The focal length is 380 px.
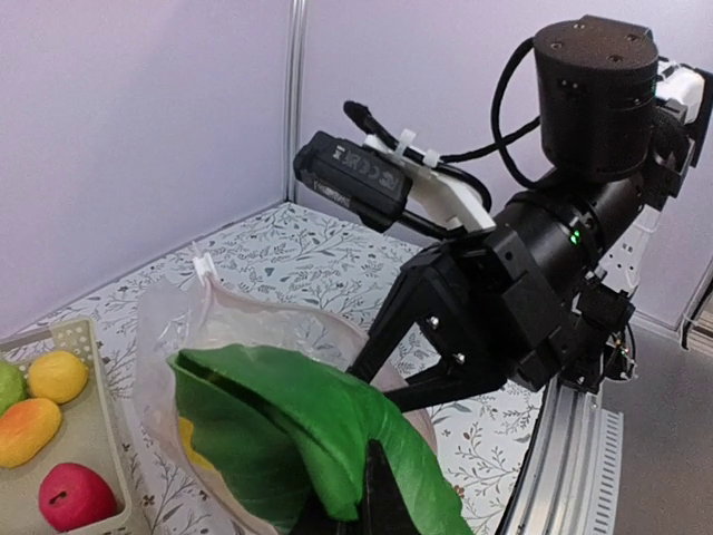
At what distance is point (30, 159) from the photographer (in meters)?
0.426

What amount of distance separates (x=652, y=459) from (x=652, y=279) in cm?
39.8

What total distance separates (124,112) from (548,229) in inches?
26.38

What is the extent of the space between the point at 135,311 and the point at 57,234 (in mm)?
196

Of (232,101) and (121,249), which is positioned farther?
(232,101)

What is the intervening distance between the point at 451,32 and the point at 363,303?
1.819ft

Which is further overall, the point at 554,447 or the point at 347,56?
the point at 347,56

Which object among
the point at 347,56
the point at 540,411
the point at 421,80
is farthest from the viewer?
the point at 347,56

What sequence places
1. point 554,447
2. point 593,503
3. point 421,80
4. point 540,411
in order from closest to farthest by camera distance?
1. point 593,503
2. point 554,447
3. point 540,411
4. point 421,80

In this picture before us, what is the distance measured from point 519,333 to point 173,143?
0.718 meters

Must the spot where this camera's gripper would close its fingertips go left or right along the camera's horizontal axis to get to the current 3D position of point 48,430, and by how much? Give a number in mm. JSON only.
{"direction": "left", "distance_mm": 348}

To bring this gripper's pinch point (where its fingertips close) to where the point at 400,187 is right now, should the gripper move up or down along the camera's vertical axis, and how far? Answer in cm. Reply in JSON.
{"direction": "up", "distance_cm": 8.4}

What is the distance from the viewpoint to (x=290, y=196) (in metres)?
1.021

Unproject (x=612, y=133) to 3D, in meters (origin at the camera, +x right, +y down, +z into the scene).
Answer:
(0.106, -0.053, 0.125)

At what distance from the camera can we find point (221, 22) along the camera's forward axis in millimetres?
638

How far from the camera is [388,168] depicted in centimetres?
16.2

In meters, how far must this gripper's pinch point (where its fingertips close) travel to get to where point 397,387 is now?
0.085

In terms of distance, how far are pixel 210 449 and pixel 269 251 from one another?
0.679 metres

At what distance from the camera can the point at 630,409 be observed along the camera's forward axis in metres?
0.435

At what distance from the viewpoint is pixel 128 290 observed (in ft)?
1.941

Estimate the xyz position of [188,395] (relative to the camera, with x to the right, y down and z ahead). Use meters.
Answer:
(-0.043, 0.035, 0.090)

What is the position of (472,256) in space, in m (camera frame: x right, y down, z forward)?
(0.050, -0.002, 0.154)

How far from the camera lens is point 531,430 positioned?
414 millimetres

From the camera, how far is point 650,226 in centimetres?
38.1

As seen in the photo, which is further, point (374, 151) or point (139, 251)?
point (139, 251)

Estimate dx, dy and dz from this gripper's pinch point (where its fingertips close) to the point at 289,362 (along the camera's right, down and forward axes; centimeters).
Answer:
(-1.7, -2.6, 0.1)

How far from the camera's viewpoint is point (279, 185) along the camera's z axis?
98.6 centimetres
